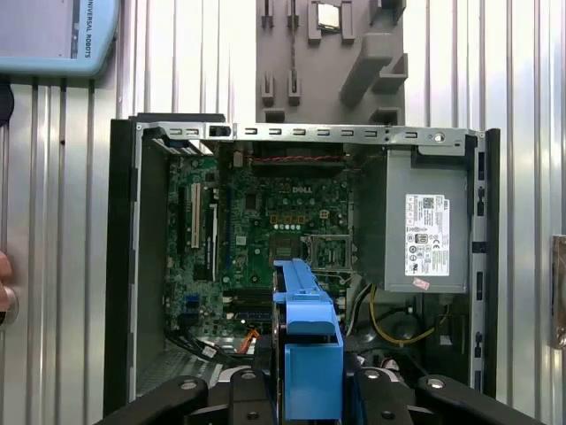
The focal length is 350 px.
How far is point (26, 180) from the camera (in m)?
0.495
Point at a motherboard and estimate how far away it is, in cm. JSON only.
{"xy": [236, 219], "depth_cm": 47.6}
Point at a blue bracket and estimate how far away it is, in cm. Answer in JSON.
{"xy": [313, 363], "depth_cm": 12.4}
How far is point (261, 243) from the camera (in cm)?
47.5
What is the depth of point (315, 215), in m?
0.475
